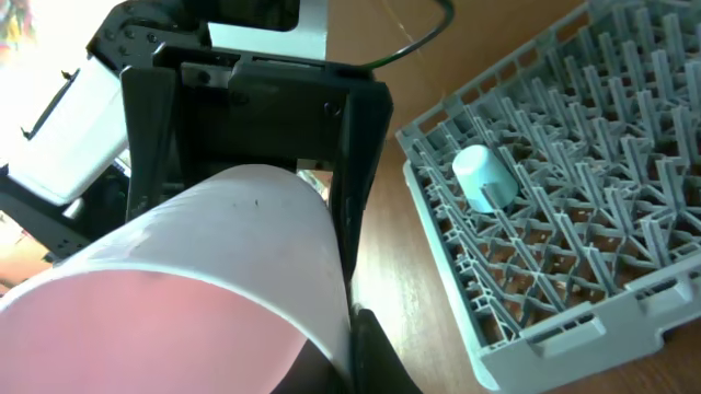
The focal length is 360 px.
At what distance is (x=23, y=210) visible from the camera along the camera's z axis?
1.068 feet

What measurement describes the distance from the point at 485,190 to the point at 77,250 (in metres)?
0.50

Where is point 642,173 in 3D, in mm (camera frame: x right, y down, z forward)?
(364, -28, 434)

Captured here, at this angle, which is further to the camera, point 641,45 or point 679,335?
point 641,45

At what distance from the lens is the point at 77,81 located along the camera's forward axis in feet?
0.82

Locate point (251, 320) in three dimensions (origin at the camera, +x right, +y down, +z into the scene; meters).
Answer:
(-0.033, 0.042, 0.120)

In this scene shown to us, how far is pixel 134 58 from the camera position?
220 millimetres

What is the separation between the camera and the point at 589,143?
0.52 metres

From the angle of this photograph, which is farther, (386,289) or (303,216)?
(386,289)

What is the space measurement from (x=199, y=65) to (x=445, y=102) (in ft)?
2.02

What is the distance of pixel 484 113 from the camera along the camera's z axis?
2.243 feet

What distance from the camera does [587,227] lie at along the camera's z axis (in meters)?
0.43

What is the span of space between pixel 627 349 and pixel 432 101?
68.6 centimetres

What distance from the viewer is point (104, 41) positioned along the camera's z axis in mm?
220

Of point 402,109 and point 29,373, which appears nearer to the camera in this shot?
point 29,373

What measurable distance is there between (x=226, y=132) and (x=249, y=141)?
10 millimetres

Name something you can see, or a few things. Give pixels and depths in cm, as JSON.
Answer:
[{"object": "light-blue cup", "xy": [485, 178], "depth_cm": 50.5}]

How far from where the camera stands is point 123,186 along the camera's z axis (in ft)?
1.29
